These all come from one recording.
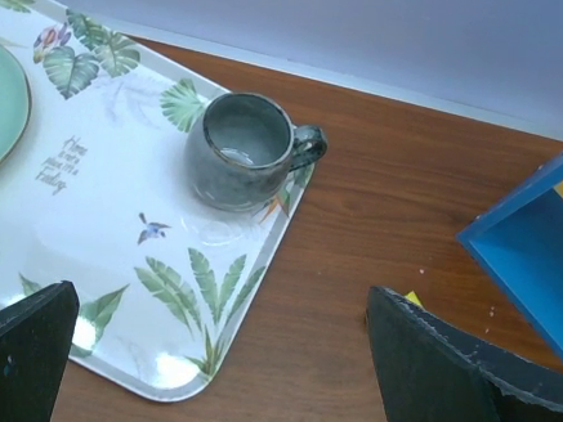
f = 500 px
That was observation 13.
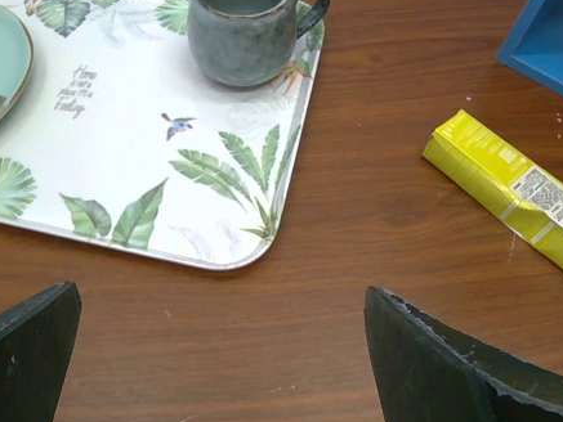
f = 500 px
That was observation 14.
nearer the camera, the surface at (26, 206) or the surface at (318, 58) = The surface at (26, 206)
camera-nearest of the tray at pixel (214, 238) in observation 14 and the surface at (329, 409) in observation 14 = The surface at (329, 409) in observation 14
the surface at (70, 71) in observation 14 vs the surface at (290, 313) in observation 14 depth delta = 3.7 inches
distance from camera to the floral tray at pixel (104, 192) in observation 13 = 17.9 inches
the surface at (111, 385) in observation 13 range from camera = 15.5 inches
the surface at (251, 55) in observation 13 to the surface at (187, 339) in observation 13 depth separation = 7.0 inches
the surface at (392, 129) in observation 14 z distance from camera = 18.2 inches
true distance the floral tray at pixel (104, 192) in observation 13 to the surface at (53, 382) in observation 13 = 13.8 inches
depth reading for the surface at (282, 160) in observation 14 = 17.0 inches
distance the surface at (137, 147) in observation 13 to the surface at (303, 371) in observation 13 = 10.4 inches
